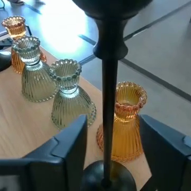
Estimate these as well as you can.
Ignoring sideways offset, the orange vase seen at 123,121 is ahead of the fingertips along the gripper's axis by 3 inches.
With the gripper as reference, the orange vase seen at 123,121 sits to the right.
